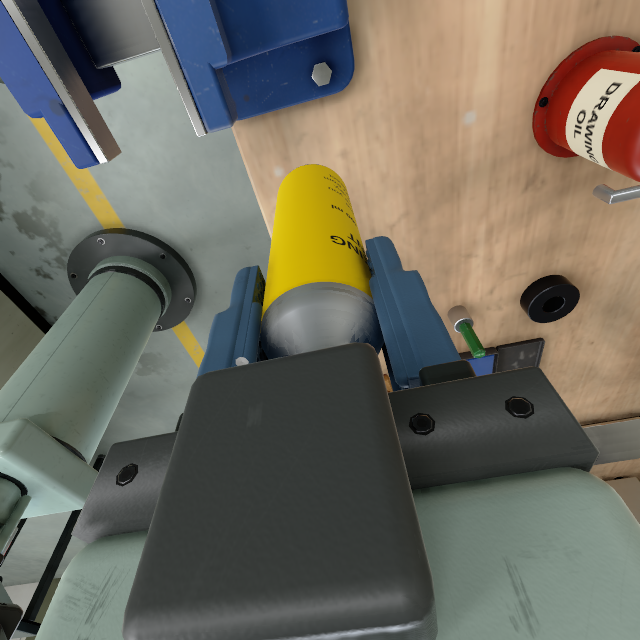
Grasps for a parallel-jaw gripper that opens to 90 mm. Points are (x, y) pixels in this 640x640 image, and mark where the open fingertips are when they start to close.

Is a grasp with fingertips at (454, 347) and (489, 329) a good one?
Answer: Yes

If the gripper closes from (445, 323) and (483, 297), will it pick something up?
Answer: No

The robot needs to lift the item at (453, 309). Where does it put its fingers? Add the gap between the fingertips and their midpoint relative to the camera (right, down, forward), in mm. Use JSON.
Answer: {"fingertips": [[456, 343], [483, 330]], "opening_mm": 37, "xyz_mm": [195, 23, 462]}

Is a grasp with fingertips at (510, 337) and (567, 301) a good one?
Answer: No

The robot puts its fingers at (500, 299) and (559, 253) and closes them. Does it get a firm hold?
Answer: No

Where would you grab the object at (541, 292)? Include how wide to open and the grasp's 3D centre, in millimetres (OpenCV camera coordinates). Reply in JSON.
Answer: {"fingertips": [[517, 315], [577, 275]], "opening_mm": 87, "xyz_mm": [311, -32, 488]}

